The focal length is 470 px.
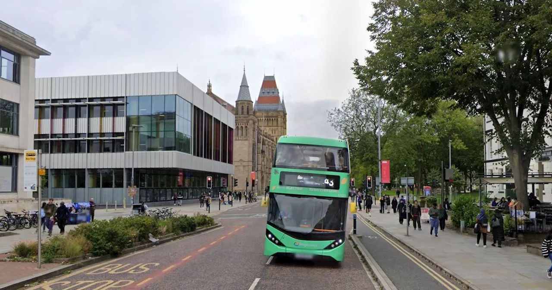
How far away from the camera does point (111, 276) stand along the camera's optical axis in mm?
11352

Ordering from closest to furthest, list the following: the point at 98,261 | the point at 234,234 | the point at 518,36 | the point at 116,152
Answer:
the point at 98,261 < the point at 518,36 < the point at 234,234 < the point at 116,152

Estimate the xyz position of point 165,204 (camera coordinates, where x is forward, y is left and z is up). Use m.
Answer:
(57.19, 13.59, -7.34)

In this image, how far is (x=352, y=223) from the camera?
32094 mm

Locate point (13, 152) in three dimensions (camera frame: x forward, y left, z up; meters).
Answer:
(31.81, 17.96, -0.52)

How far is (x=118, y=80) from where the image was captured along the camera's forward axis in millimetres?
54094

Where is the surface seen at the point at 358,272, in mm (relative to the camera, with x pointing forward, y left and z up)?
(12695, -2240, -3474)

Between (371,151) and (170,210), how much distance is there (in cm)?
3533

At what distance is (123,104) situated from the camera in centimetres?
5422

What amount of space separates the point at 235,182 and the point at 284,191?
48.0 m

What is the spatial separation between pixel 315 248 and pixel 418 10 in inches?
518

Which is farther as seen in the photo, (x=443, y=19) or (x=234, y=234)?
(x=234, y=234)

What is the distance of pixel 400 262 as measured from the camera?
14.8 m

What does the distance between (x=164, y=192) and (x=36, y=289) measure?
48875mm

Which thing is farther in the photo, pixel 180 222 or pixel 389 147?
pixel 389 147

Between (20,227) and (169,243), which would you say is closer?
(169,243)

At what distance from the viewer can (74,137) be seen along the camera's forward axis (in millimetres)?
55156

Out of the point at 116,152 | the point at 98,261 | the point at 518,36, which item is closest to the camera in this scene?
the point at 98,261

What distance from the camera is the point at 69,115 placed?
182 ft

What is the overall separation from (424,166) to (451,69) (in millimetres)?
53120

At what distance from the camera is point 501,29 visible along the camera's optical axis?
1912cm

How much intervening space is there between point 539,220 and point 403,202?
10.9m

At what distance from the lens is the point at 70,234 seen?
14.7 meters
